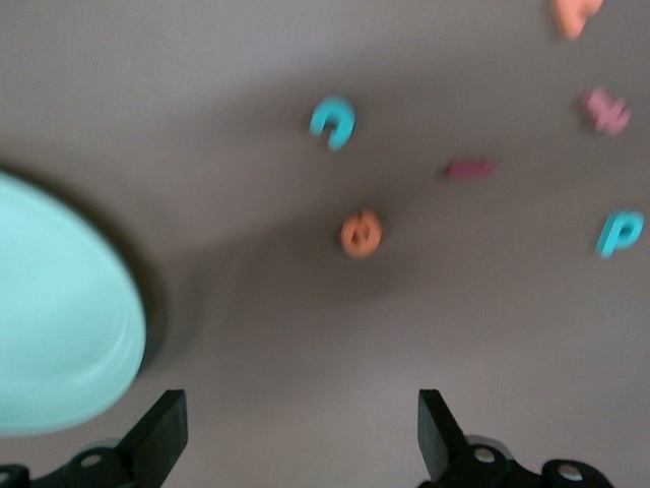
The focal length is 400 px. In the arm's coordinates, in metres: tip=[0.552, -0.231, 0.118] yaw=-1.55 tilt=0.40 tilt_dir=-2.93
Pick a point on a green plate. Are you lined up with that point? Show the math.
Green plate: at (73, 332)
Where the gripper would land: (297, 255)
Offset right in the picture ≈ -0.162 m
Offset up in the picture ≈ -0.048 m
Picture right, in the arm's axes = (cos(yaw), sin(yaw)) = (cos(-1.55), sin(-1.55)) = (0.021, -1.000)
Picture up, in the arm's axes = (-sin(yaw), cos(yaw)) = (1.000, 0.021)
Move = offset right × picture right + offset up × picture up = -0.162 × (0.021, -1.000) + (-0.048) × (1.000, 0.021) = (-0.051, 0.161) m
Goal = tip + move = (0.552, -0.231) + (-0.051, 0.161) = (0.501, -0.070) m
Distance to move = √((-0.051)² + 0.161²) = 0.169 m
Lined up (within 0.02 m)? 0.169 ≥ 0.02, so no
